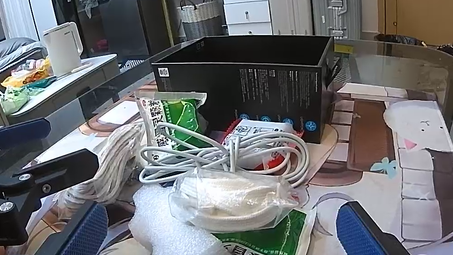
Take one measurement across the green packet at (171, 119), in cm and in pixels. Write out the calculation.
True size ≈ 5.3 cm
Endpoints: (143, 120), (201, 119)
Apparent size = √((201 − 143)² + (120 − 119)²) = 58 px
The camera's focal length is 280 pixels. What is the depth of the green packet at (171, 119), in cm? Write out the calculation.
Depth = focal length × true size ÷ apparent size = 280 × 5.3 ÷ 58 = 25.6 cm
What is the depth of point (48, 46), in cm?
103.4
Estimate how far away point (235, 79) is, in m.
0.253
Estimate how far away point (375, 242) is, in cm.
7.7
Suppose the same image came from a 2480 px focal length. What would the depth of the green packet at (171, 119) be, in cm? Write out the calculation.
Depth = focal length × true size ÷ apparent size = 2480 × 5.3 ÷ 58 = 226.6 cm
